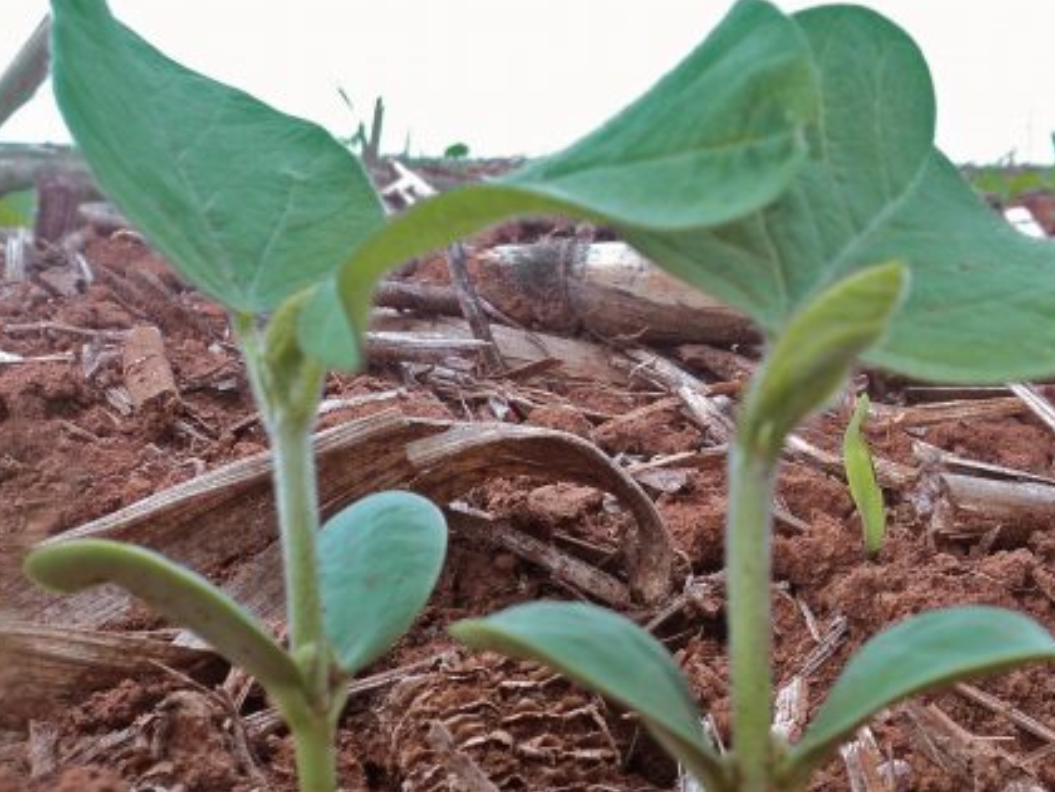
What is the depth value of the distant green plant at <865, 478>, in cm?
35.7 cm
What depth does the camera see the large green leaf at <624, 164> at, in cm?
20.3 cm
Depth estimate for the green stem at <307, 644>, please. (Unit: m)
0.232 m
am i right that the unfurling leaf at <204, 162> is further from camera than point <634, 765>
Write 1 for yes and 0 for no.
0
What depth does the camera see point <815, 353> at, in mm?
194 mm
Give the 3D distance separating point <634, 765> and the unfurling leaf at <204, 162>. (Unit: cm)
10.8 cm
